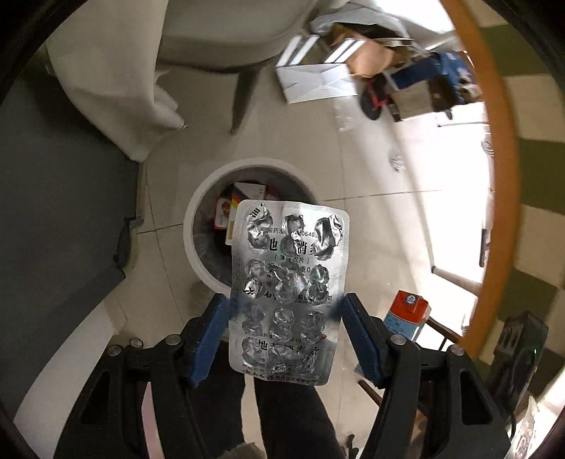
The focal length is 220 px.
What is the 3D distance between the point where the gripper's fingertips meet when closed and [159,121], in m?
0.334

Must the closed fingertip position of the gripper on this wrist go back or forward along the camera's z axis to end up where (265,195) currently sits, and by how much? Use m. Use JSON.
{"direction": "forward", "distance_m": 0.355}

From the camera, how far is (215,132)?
52.8 cm

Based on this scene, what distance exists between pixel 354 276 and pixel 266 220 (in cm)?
72.7

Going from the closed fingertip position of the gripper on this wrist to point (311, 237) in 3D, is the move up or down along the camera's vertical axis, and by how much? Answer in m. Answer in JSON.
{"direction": "up", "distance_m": 0.035}

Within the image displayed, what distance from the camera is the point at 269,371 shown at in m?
0.114

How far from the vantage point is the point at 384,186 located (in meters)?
0.722

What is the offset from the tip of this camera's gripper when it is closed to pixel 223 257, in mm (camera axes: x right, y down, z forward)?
(-132, 6, 339)

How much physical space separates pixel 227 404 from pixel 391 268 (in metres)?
0.777

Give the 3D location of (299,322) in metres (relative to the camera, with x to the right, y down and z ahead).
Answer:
(0.009, 0.045, 0.111)

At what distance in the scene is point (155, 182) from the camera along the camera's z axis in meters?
0.510

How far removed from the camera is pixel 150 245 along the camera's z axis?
545 mm

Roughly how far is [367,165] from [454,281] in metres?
0.698

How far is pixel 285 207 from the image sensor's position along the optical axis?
0.369 feet

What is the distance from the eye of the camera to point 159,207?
0.530 m

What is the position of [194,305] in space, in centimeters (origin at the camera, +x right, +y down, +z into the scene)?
(-26.0, 19.6, 57.7)

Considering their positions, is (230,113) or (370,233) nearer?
(230,113)

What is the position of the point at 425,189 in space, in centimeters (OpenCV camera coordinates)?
(63.7, -22.4, 79.4)

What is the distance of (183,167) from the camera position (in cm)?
52.5

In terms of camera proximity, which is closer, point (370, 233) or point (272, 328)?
point (272, 328)

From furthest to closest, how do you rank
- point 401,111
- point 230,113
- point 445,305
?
point 445,305
point 401,111
point 230,113

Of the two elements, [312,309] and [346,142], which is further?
[346,142]

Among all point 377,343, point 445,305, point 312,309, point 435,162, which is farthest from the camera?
point 445,305

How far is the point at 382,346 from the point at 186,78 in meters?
0.717

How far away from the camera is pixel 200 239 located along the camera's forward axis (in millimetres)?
379

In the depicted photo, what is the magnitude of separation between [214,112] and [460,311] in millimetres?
1998

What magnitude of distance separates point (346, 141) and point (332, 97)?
0.527 ft
